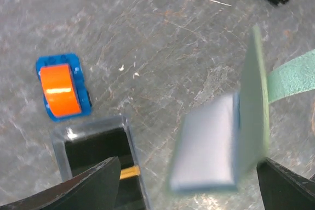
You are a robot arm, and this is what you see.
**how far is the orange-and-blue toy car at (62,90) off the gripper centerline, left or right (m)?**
That's 0.152 m to the left.

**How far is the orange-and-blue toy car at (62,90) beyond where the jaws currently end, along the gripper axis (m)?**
0.139 m ahead.

